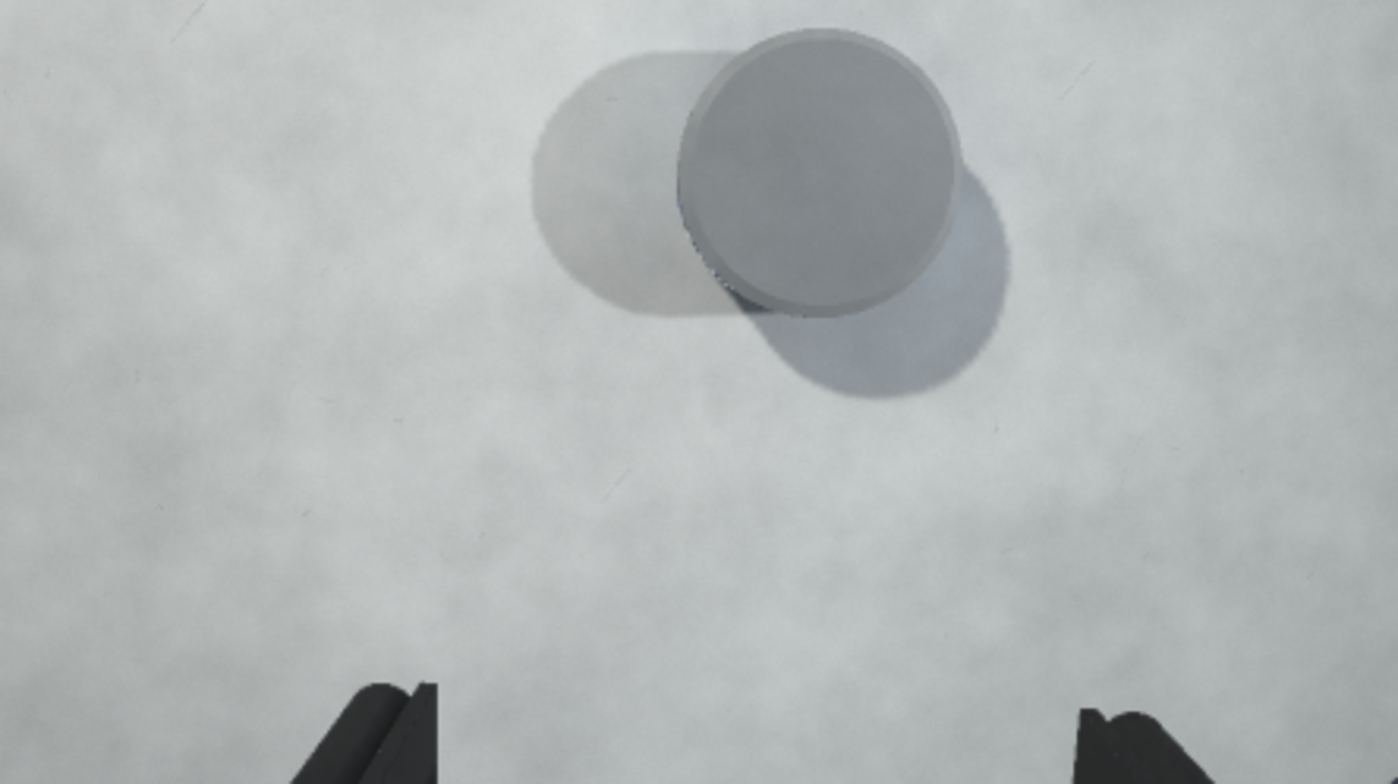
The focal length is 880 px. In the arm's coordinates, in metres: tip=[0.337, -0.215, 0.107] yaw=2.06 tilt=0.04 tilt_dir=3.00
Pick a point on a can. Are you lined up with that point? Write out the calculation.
Can: at (820, 174)
Spot straight below the gripper: (703, 443)
Gap right in the image ≈ 0.029 m
Gap up in the image ≈ 0.088 m
Image right, in the arm's axes = (cos(yaw), sin(yaw)) = (cos(2.06), sin(2.06)) = (-0.470, 0.883)
Image up, in the arm's axes = (-sin(yaw), cos(yaw)) = (-0.883, -0.470)
Move = gap right × image right + gap up × image up = 0.029 × (-0.470, 0.883) + 0.088 × (-0.883, -0.470) = (-0.091, -0.016) m
Target = tip + move = (0.337, -0.215) + (-0.091, -0.016) = (0.246, -0.231) m
Length of the move = √((-0.091)² + (-0.016)²) = 0.092 m
Lined up (within 0.02 m)? 0.092 ≥ 0.02, so no
